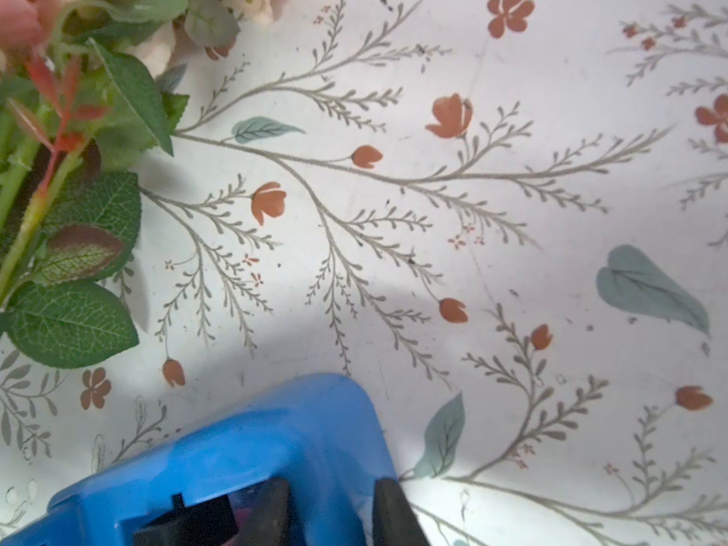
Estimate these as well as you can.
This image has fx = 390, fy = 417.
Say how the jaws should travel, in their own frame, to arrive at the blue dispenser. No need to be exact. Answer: 7 millimeters left, 14 millimeters up, 6 millimeters forward.
